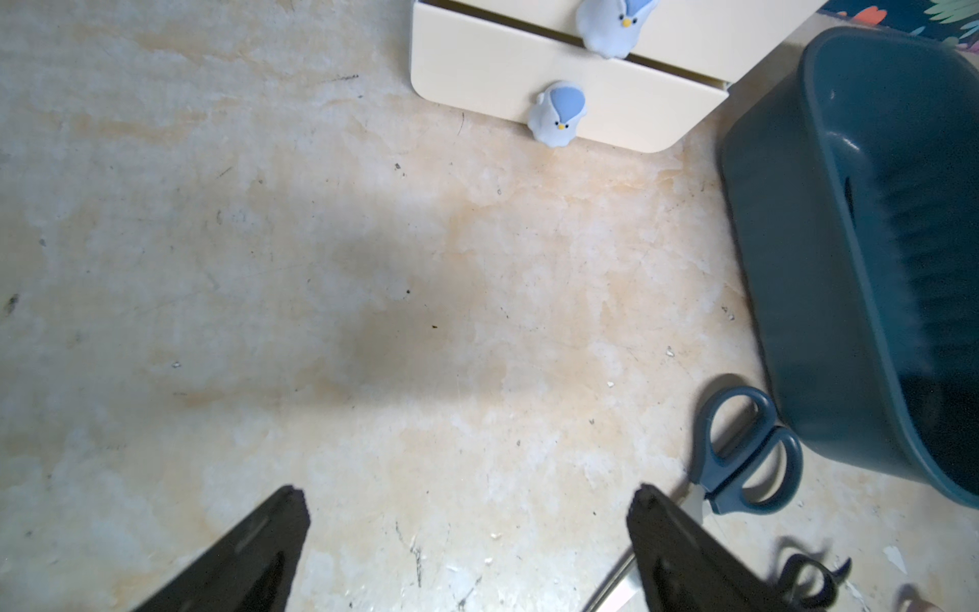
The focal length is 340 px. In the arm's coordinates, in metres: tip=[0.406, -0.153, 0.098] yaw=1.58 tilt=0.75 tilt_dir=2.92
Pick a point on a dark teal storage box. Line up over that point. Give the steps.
Dark teal storage box: at (851, 156)
Spot straight below the gripper: (441, 458)
Offset right in the image ≈ 0.312 m
Offset up in the image ≈ 0.197 m
Image right, in the arm's axes = (cos(yaw), sin(yaw)) = (cos(1.58), sin(1.58)) = (-0.009, 1.000)
Image up, in the arm's axes = (-sin(yaw), cos(yaw)) = (-1.000, -0.009)
Move = offset right · image right + offset up · image up = 0.312 · (-0.009, 1.000) + 0.197 · (-1.000, -0.009) = (-0.200, 0.310) m
Target = tip + move = (0.406, -0.153) + (-0.200, 0.310) = (0.206, 0.157) m
Length of the move = √((-0.200)² + 0.310²) = 0.369 m
Lined up before moving (within 0.02 m)? 0.369 ≥ 0.02, so no
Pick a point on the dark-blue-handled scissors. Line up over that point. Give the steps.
Dark-blue-handled scissors: at (719, 475)
Spot straight below the gripper: (441, 458)
Offset right in the image ≈ 0.155 m
Offset up in the image ≈ -0.011 m
Image right, in the arm's axes = (cos(yaw), sin(yaw)) = (cos(1.58), sin(1.58)) = (-0.009, 1.000)
Image up, in the arm's axes = (-sin(yaw), cos(yaw)) = (-1.000, -0.009)
Move = offset right · image right + offset up · image up = 0.155 · (-0.009, 1.000) + (-0.011) · (-1.000, -0.009) = (0.010, 0.155) m
Target = tip + move = (0.406, -0.153) + (0.010, 0.155) = (0.416, 0.002) m
Length of the move = √(0.010² + 0.155²) = 0.155 m
Lined up before moving (within 0.02 m)? 0.155 ≥ 0.02, so no
